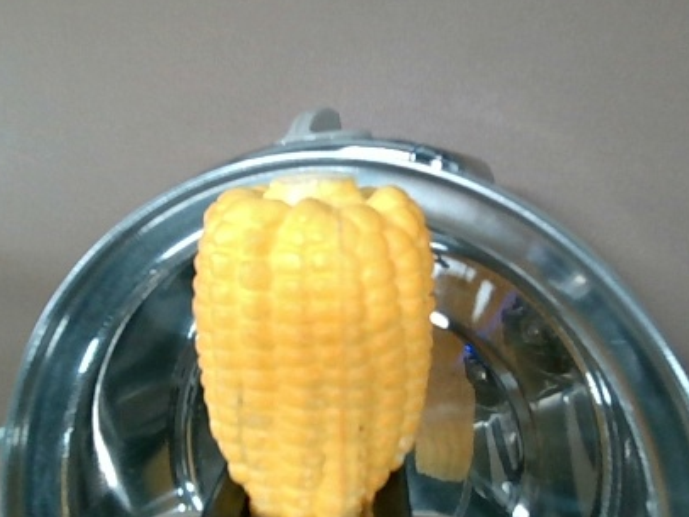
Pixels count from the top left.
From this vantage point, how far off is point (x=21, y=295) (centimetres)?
About 40.4 centimetres.
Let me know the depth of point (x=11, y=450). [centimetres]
About 23.2 centimetres.
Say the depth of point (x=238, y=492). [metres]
About 0.137 metres.
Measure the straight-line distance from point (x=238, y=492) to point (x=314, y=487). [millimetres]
About 24 millimetres.
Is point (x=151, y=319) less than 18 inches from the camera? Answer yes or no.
Yes.
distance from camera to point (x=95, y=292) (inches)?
About 8.8 inches.
